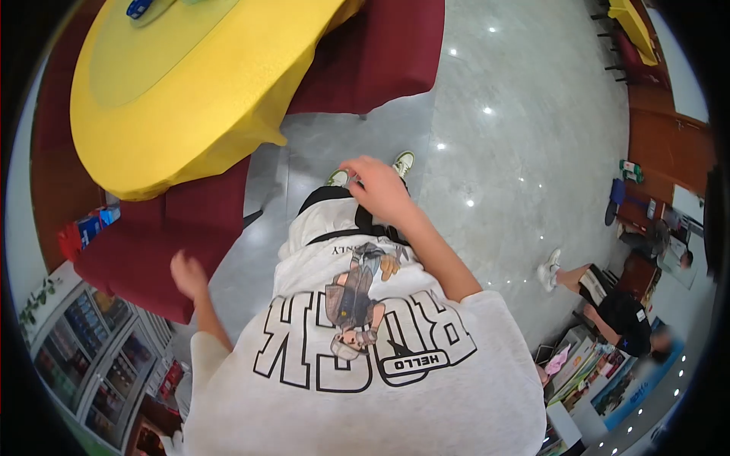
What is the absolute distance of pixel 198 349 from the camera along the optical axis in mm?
249

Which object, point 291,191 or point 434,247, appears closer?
point 434,247

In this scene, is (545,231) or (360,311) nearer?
(360,311)

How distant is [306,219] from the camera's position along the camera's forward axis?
489 mm

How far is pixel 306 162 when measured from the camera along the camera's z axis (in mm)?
1346

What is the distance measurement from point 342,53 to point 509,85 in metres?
1.275

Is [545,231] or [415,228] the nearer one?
[415,228]

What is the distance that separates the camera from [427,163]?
140.8cm

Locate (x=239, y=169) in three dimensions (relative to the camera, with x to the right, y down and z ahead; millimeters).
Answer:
(-532, -228, 859)

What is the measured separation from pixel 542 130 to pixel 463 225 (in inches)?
44.66

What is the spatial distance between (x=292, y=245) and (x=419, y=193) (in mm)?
1144

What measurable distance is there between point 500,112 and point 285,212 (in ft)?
5.274

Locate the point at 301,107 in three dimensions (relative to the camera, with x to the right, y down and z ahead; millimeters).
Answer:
(-254, -457, 811)

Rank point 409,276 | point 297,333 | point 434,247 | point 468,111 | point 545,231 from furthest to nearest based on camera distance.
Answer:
1. point 545,231
2. point 468,111
3. point 434,247
4. point 409,276
5. point 297,333

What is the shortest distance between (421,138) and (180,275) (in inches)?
54.49

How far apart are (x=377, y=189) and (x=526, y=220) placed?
1.908m

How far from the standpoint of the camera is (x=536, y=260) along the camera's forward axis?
1859 millimetres

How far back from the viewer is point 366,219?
16.77 inches

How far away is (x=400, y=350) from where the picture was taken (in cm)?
19.8

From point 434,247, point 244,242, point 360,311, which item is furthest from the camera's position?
point 244,242

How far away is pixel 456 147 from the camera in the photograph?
1398 mm

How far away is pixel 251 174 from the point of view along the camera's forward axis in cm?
133.7

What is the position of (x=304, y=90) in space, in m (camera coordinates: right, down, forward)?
(-0.247, -0.529, 0.795)
